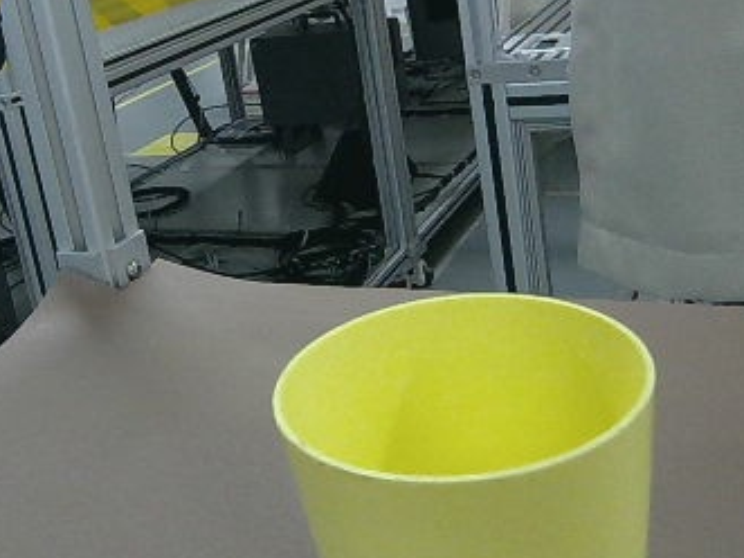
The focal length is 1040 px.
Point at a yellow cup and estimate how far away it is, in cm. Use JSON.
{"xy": [470, 433], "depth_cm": 25.5}
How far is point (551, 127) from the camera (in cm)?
105.5
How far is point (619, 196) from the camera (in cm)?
102.1
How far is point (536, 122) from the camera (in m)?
1.060
